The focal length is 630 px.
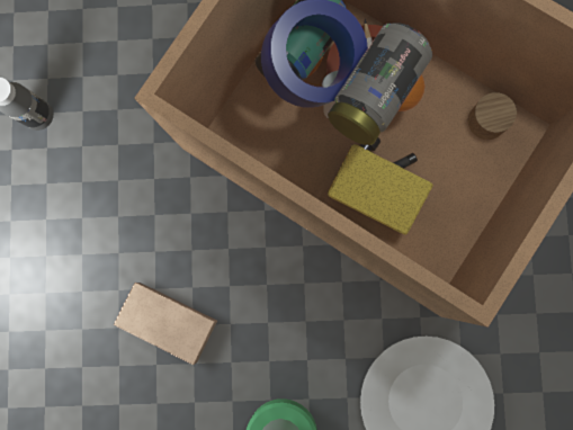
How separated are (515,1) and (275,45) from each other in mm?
241

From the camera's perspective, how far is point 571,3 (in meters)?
0.829

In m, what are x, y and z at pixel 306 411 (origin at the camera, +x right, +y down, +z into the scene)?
(0.025, 0.241, 0.765)

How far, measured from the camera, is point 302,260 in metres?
0.806

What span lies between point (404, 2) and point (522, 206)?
11.08 inches

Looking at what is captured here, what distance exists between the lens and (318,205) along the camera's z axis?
1.942ft

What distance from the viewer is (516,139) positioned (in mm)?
808

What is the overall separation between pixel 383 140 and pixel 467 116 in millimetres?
114

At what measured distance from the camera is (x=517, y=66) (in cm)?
72.7

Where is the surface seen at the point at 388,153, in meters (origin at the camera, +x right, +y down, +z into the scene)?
(0.134, -0.080, 0.814)

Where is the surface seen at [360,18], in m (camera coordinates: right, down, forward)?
(0.100, -0.263, 0.838)

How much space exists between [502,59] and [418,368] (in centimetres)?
38.7

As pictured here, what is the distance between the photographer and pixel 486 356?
0.780 m

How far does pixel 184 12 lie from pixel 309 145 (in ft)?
0.829

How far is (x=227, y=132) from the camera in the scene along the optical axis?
32.61 inches

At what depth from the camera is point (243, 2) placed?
2.245ft

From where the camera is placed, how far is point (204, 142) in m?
0.605
